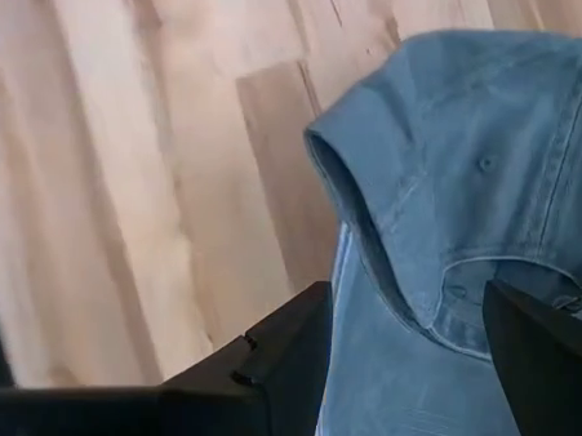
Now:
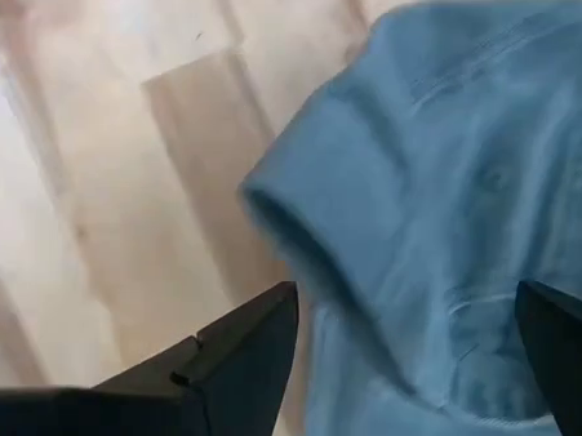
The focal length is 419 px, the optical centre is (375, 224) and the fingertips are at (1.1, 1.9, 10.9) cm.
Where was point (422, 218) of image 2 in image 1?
[426, 186]
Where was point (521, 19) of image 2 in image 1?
[511, 46]
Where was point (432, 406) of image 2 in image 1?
[422, 328]
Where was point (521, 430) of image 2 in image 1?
[489, 359]
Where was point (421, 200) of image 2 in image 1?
[427, 173]
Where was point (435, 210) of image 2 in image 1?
[437, 183]
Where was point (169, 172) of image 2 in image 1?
[246, 144]
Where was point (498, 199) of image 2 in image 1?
[488, 180]
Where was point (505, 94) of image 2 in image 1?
[498, 101]
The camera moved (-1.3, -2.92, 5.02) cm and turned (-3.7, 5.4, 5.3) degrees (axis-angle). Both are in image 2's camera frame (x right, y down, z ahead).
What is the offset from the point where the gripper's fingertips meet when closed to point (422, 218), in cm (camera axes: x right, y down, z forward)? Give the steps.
Match in image 1: (426, 186)
Lens distortion: small
Corrected for the turn = (426, 186) rotated by (3.7, -5.4, -5.3) degrees = (382, 156)
Parallax in y = 156 - 218 = -62 px
Pixels from centre = 156 - 224 = -68 px
Depth = (focal length · move down - pixels from centre · move ahead) / parallax = (419 · (-2.92) - (-68) · 5.02) / (-62) = (-1223.48 - (-341.36)) / (-62) = -882.12 / (-62) = 14.2 cm
Right of the camera = (x - centre x) · depth / focal length = (422 - 375) · 14.2 / 419 = 1.6 cm
Down from the camera = (y - centre y) · depth / focal length = (218 - 224) · 14.2 / 419 = -0.2 cm
Offset = (right, down, depth) - fingertips = (1.6, -0.2, 14.2) - (1.1, 1.9, 10.9) = (0.5, -2.1, 3.3) cm
Between the fingers? no
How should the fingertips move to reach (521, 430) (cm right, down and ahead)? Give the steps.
Match in image 1: (489, 359)
Lens distortion: small
Corrected for the turn = (489, 359) rotated by (3.7, -5.4, -5.3) degrees = (456, 318)
Parallax in y = 318 - 430 = -112 px
Pixels from centre = 318 - 224 = 94 px
Depth = (focal length · move down - pixels from centre · move ahead) / parallax = (419 · (-2.92) - 94 · 5.02) / (-112) = (-1223.48 - 471.88) / (-112) = -1695.36 / (-112) = 15.1 cm
Right of the camera = (x - centre x) · depth / focal length = (521 - 375) · 15.1 / 419 = 5.3 cm
Down from the camera = (y - centre y) · depth / focal length = (430 - 224) · 15.1 / 419 = 7.4 cm
Offset = (right, down, depth) - fingertips = (5.3, 7.4, 15.1) - (1.1, 1.9, 10.9) = (4.2, 5.5, 4.2) cm
Between the fingers? no
